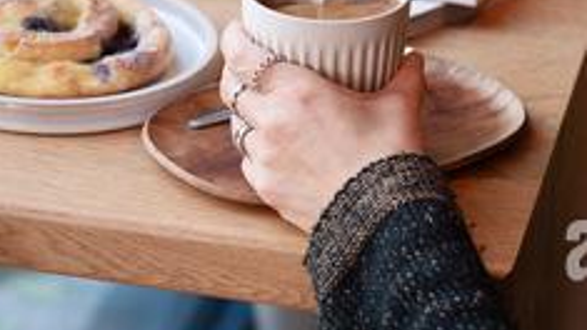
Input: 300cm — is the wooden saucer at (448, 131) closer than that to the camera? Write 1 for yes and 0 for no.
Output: 1
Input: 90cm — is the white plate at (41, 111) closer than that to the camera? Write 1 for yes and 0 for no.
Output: 0
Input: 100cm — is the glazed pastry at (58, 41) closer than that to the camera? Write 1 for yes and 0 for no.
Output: 0
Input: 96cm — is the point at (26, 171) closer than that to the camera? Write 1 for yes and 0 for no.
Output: 0
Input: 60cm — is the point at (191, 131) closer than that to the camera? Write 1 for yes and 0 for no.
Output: 0
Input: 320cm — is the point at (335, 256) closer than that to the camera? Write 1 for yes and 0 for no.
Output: 1
